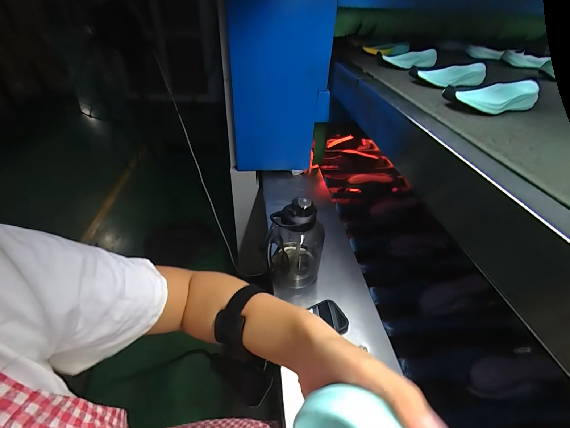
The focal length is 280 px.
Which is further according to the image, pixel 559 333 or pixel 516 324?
pixel 516 324

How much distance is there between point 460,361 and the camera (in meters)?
0.587

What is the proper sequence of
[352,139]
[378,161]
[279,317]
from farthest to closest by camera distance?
[352,139] > [378,161] > [279,317]

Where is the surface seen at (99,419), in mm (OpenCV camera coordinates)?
(-135, 149, 205)

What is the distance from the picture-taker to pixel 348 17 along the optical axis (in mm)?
846

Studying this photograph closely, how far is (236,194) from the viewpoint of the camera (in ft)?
4.053

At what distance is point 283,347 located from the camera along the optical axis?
0.243m

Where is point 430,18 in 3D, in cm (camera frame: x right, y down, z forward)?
(50.2, -67.4, 97.8)

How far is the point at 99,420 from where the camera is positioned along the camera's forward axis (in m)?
0.204

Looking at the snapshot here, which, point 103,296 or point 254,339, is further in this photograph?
point 254,339

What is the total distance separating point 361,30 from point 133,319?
103.0 centimetres

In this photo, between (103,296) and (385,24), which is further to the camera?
(385,24)

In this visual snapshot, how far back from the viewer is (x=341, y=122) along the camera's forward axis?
3.225 ft

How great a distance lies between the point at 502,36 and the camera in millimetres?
1015

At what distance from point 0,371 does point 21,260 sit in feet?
0.189

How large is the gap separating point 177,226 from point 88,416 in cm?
190.3

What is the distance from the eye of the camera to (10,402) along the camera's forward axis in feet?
0.490

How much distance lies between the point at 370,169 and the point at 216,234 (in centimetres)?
116.4

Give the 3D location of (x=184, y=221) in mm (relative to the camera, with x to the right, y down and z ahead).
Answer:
(-694, 52, 1953)

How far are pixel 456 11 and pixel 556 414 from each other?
1.157m

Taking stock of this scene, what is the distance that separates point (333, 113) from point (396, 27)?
0.358 metres

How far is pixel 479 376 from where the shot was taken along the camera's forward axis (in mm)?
574

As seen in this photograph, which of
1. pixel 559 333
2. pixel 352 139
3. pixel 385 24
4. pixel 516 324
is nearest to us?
pixel 559 333
